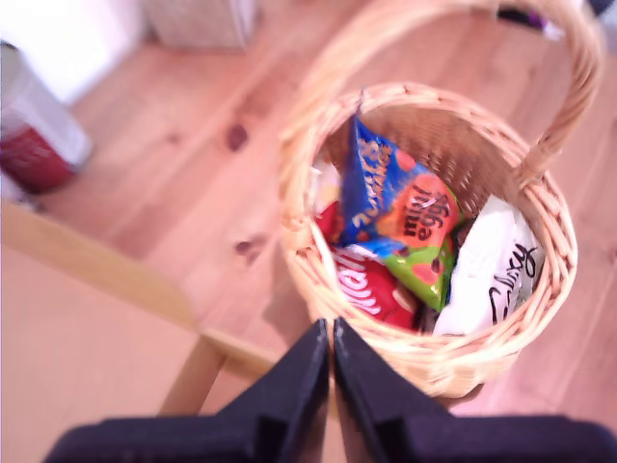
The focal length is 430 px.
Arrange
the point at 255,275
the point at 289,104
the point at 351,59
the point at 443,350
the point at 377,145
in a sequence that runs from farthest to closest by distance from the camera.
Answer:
the point at 289,104
the point at 255,275
the point at 377,145
the point at 443,350
the point at 351,59

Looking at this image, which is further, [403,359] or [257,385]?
[403,359]

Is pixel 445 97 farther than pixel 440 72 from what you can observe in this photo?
No

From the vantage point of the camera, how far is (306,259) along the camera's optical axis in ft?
0.914

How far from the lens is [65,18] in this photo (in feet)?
1.618

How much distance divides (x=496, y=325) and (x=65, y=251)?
0.916ft

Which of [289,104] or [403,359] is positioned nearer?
[403,359]

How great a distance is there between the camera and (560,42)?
0.515 m

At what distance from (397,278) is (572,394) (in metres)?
0.171

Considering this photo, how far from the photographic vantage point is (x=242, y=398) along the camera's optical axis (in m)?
0.086

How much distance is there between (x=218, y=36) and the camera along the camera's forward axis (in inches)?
21.48

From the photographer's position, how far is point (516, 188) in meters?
0.300

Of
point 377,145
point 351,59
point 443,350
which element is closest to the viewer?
point 351,59

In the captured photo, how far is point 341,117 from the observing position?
1.074 feet

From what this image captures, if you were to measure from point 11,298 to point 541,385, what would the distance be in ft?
1.290

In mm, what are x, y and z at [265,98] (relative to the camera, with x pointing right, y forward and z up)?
(-59, 518, 164)

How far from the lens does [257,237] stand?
43.0 cm

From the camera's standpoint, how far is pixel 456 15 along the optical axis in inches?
21.82

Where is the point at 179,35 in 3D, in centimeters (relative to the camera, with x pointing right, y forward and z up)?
(-17.1, 55.5, 25.5)

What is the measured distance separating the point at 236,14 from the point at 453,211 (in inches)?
14.64

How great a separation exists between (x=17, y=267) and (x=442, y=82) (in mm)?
451

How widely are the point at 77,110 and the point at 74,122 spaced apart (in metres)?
0.063

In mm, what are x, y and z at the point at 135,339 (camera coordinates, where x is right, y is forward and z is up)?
(-126, 307, -72)
